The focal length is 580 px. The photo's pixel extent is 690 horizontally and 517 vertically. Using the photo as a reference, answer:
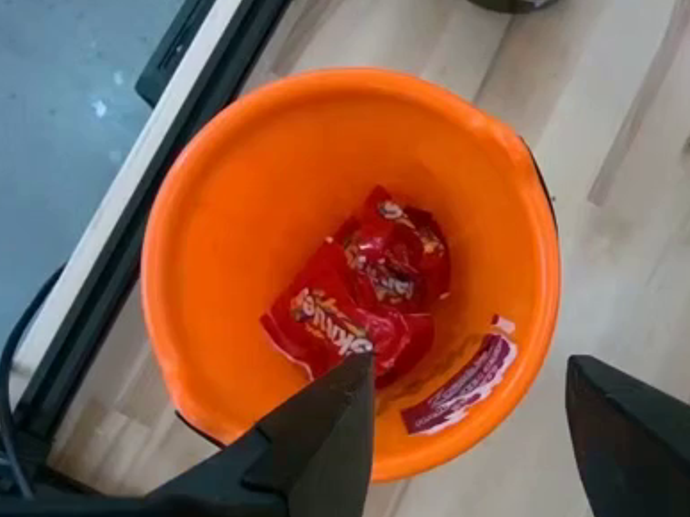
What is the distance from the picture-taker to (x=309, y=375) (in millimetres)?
320

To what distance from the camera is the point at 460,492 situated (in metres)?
0.35

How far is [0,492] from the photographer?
0.35 m

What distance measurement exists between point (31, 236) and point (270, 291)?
109.3 centimetres

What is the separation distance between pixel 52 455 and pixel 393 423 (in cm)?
22.8

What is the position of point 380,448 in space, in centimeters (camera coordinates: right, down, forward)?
(1.5, 7.8, 23.4)

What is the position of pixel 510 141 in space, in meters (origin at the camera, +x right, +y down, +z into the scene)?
(0.066, -0.046, 0.225)

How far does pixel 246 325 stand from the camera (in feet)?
0.99

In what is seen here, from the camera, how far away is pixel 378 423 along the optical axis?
0.869 ft

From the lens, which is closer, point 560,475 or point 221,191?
point 221,191

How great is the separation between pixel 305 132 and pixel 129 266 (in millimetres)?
166

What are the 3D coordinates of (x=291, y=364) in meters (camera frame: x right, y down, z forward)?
(-0.028, 0.058, 0.320)

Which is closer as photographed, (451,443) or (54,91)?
(451,443)

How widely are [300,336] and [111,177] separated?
3.431 ft

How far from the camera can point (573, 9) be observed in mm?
372

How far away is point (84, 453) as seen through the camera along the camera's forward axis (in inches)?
14.46

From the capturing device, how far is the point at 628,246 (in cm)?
35.6

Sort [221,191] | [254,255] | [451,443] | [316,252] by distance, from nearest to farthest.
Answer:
[451,443]
[221,191]
[254,255]
[316,252]

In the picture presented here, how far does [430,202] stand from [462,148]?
0.07 meters

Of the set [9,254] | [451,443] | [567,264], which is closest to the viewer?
[451,443]

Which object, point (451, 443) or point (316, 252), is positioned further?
point (316, 252)

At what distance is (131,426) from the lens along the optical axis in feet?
1.20
